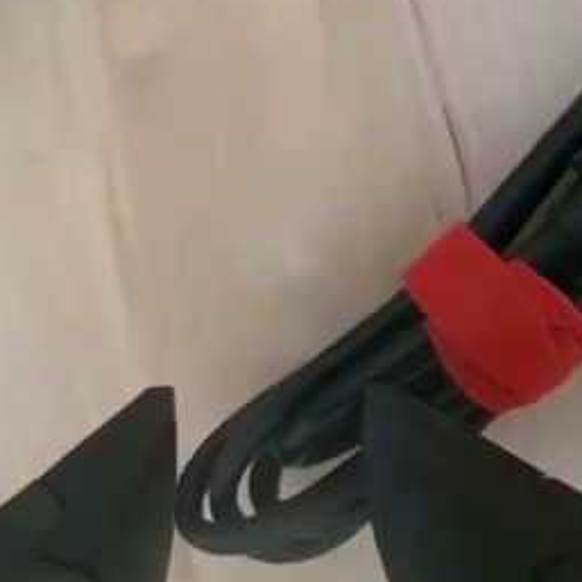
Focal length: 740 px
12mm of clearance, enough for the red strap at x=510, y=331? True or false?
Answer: False.
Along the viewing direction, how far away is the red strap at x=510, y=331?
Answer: 4.2in.
